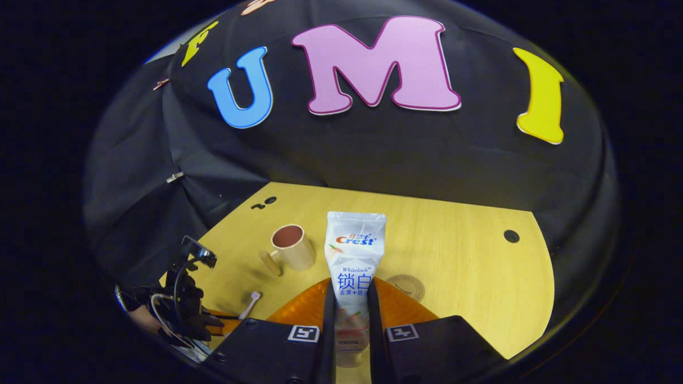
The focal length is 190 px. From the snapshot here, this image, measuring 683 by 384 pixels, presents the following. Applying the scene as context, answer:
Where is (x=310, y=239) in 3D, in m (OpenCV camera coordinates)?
(-0.085, 0.144, 0.472)

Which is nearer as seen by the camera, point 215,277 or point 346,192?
point 215,277

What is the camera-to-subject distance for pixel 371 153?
0.49 m

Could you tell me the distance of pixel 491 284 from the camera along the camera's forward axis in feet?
0.77

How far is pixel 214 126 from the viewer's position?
589 mm

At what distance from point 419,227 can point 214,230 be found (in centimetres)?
72.6

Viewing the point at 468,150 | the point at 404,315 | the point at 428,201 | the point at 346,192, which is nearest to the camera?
the point at 404,315

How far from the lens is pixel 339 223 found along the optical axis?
0.12 meters

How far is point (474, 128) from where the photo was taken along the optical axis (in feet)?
1.03

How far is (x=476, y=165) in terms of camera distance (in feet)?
1.25

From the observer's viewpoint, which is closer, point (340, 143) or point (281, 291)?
point (281, 291)

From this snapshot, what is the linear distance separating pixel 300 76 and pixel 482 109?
0.44 m

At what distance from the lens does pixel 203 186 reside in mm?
808

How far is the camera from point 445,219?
45.1 centimetres

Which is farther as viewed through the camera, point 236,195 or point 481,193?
point 236,195

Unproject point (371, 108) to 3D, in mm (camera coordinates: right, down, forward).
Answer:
(69, -224, 382)

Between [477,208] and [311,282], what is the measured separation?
0.54m

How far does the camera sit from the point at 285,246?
37.9 cm

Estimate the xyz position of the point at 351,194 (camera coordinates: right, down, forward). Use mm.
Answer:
(36, 10, 646)

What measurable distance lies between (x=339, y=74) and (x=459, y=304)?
1.980ft

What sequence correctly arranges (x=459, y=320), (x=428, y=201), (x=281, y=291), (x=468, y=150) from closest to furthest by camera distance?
(x=459, y=320) < (x=281, y=291) < (x=468, y=150) < (x=428, y=201)

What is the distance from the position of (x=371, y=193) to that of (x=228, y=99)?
653 millimetres

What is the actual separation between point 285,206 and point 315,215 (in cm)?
15.0
